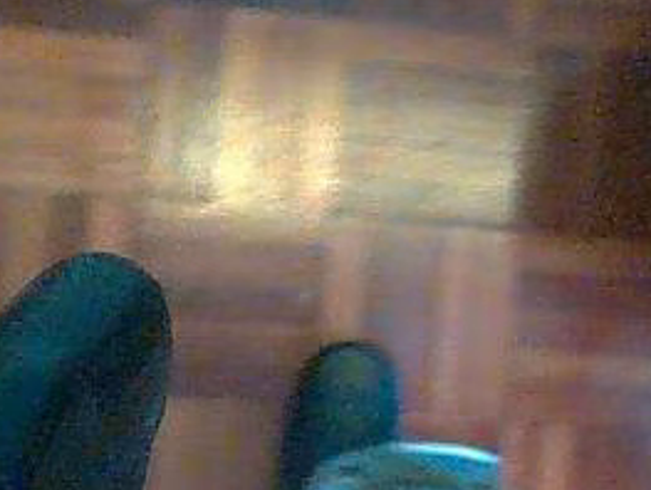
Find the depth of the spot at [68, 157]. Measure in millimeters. ~624 mm.
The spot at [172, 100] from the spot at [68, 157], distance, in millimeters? ~71 mm.
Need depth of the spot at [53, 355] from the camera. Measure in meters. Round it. ~0.08 m.
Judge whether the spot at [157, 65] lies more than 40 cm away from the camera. Yes.
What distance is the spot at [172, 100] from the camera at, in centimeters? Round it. ~62 cm.
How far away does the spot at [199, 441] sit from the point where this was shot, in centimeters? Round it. ~63 cm.
